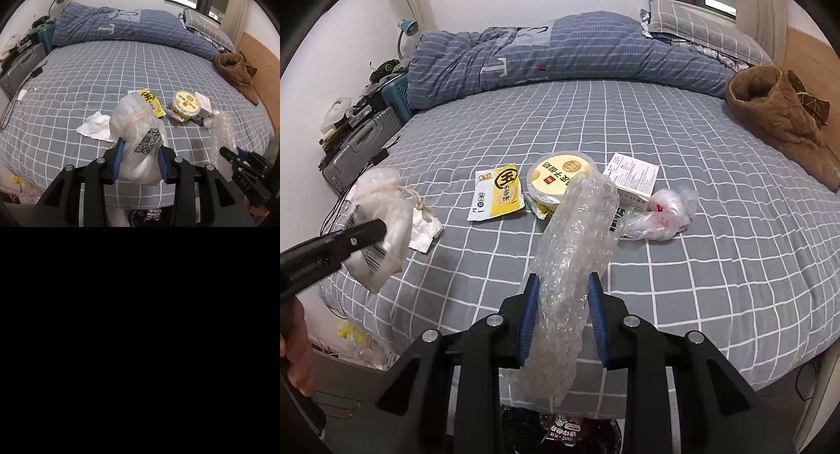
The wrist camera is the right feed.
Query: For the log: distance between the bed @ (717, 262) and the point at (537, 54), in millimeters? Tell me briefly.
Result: Measured point to point, the bed @ (717, 262) and the point at (537, 54) are 863 mm apart.
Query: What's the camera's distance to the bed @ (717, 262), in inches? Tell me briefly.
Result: From the lens, the bed @ (717, 262) is about 8.7 in away.
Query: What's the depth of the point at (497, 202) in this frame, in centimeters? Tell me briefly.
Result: In camera coordinates, the point at (497, 202) has a depth of 31.2 cm.
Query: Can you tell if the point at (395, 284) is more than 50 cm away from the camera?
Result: Nope.
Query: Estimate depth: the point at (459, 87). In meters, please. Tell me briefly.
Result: Measured from the camera, the point at (459, 87) is 0.723 m away.
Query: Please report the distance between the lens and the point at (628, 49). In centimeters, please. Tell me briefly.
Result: Seen from the camera, the point at (628, 49) lies at a depth of 56.3 cm.
